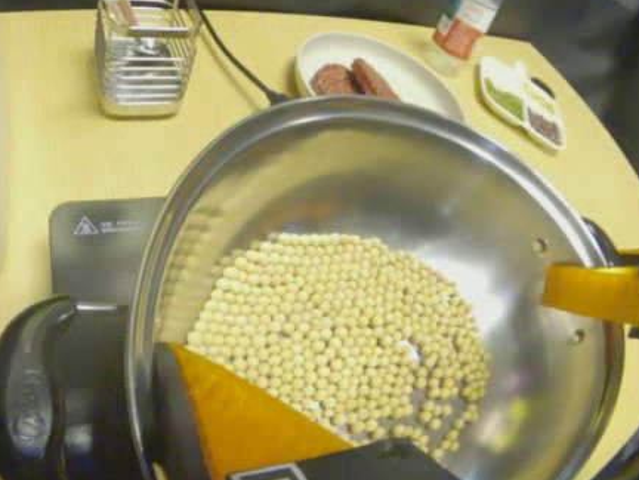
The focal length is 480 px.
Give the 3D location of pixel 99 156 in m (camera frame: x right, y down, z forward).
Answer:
(-0.181, -0.078, 0.355)

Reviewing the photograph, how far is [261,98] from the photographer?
1.574 ft

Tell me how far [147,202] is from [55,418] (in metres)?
0.216

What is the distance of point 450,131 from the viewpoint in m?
0.281

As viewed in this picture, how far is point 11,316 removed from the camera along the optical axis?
26.1 centimetres

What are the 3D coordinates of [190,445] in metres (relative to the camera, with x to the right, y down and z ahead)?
(-0.023, 0.055, 0.100)

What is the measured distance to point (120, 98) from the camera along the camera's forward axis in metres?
0.367

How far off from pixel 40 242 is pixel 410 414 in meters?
0.283

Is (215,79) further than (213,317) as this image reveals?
Yes

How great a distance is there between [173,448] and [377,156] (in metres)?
0.218

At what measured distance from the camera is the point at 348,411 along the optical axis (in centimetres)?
23.6

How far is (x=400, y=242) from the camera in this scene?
31.2cm

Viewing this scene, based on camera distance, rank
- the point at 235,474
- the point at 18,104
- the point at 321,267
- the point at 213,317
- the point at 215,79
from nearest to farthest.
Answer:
the point at 235,474
the point at 213,317
the point at 321,267
the point at 18,104
the point at 215,79

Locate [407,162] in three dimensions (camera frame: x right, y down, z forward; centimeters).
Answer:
(5.6, -4.9, 28.7)

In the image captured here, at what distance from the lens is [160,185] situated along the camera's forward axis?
1.207 ft

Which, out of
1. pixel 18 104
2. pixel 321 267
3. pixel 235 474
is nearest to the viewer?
pixel 235 474

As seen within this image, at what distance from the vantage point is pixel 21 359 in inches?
4.23

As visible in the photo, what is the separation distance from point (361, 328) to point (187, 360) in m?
0.139

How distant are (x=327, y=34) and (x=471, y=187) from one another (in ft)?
1.141

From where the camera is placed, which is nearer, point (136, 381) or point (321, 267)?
point (136, 381)

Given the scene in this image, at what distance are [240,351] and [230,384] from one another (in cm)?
9.3

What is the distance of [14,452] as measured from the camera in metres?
0.091

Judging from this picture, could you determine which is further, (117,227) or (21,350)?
(117,227)
